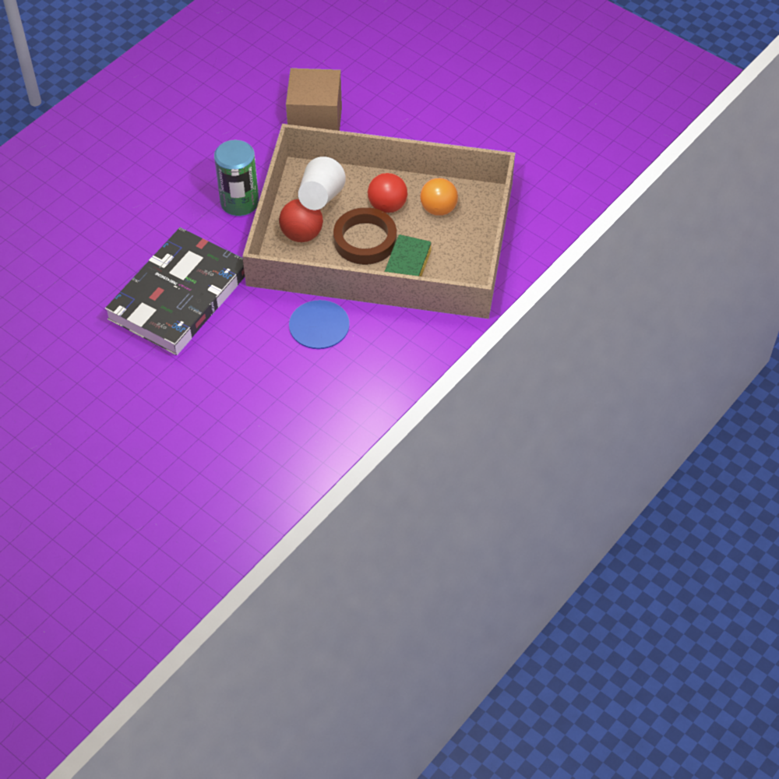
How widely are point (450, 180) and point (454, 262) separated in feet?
0.60

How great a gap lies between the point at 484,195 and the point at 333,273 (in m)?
0.34

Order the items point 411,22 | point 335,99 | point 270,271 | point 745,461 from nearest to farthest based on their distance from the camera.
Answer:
point 270,271
point 335,99
point 411,22
point 745,461

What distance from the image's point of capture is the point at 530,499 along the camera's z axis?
96.16 inches

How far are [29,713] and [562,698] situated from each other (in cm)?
113.9

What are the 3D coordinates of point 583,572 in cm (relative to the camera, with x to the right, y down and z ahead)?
(37.5, 35.2, 301.7)

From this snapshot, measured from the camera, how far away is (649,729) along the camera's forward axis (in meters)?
2.88

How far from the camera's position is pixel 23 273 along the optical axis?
2.57 m

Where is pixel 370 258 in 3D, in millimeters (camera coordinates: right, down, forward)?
(-31, -215, 2567)

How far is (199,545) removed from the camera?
7.464ft

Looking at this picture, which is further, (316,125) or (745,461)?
(745,461)

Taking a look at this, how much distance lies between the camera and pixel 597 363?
91.92 inches

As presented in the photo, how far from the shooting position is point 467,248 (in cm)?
259.9

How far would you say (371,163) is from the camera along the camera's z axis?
2.70 m

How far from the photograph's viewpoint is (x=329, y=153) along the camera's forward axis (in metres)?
2.69

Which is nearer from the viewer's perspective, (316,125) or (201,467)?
(201,467)

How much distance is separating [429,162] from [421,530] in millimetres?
817

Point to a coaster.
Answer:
(319,324)
